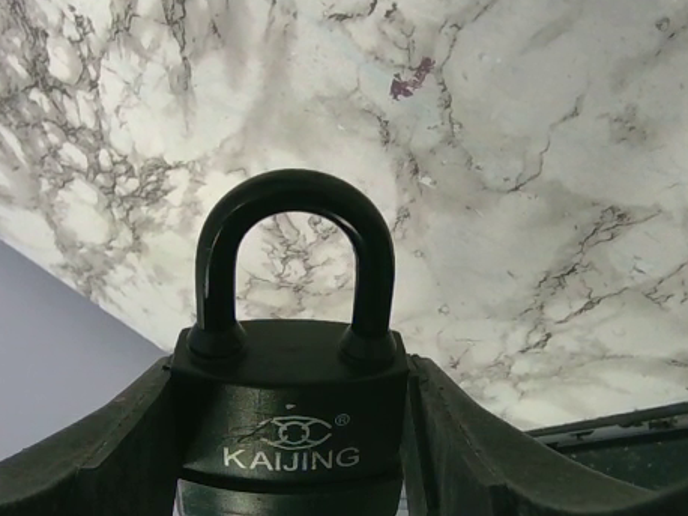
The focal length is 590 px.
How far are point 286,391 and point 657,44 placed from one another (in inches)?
5.86

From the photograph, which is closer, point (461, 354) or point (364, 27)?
point (364, 27)

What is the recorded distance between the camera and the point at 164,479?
0.111 metres

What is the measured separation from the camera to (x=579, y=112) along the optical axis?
0.674 feet

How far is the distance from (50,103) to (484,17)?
0.939ft

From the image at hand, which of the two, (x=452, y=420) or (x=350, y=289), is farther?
(x=350, y=289)

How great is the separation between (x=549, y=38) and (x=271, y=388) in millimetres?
143

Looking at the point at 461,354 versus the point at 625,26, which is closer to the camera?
the point at 625,26

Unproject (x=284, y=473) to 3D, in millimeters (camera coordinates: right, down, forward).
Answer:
(-14, 49, 132)

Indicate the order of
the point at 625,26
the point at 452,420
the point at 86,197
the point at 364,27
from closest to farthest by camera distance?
the point at 452,420 < the point at 625,26 < the point at 364,27 < the point at 86,197

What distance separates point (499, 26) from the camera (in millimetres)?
197

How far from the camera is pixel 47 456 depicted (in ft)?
0.276

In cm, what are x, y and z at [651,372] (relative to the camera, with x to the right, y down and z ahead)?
(15.2, 5.7, 29.0)

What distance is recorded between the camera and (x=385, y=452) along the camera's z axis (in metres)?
0.137

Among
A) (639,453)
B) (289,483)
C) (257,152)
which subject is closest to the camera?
(289,483)

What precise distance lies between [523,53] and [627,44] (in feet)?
0.103

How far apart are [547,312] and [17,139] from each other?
15.14 inches

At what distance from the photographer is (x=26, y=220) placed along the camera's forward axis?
55.0cm

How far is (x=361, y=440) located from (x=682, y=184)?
0.151 m

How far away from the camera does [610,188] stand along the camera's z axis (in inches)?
8.75

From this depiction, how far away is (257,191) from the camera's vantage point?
0.389 ft

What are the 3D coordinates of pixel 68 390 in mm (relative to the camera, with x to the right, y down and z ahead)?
(-316, 151, 655)

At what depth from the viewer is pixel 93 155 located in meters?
0.391
